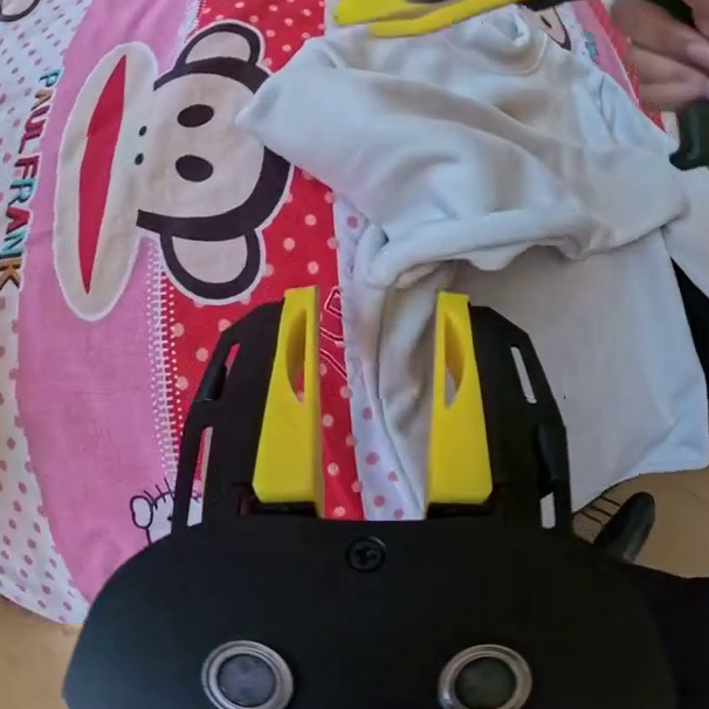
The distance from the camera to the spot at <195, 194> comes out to 16.5 centimeters.
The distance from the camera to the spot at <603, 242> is 23.2 centimeters.
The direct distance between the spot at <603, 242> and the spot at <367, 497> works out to 28.6 centimeters.
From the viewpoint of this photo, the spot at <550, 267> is 22.9 centimeters away.
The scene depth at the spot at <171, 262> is 16.6 centimeters.
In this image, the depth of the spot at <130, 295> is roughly 16.2 centimeters.
